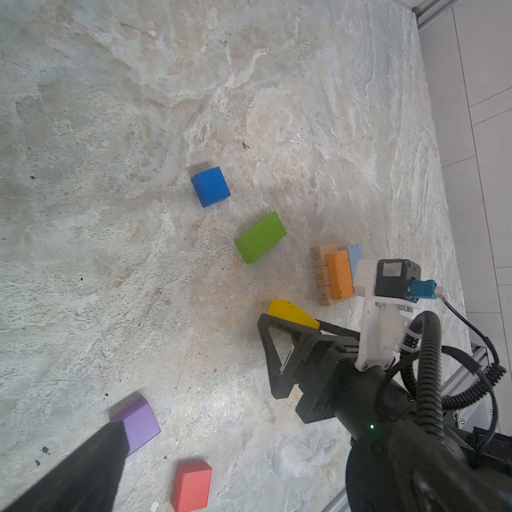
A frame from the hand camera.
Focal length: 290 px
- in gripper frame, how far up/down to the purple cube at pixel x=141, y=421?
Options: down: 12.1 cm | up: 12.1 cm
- down: 12.1 cm
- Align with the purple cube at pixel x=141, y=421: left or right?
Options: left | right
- left
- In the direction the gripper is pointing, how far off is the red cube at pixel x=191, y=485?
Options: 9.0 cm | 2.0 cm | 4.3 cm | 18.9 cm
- 9.0 cm
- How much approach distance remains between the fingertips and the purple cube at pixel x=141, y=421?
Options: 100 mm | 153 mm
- 100 mm
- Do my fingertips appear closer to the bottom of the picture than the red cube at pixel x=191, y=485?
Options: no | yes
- no
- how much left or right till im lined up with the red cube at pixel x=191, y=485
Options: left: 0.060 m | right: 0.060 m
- left: 0.060 m
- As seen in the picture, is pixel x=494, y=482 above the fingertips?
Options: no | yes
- no
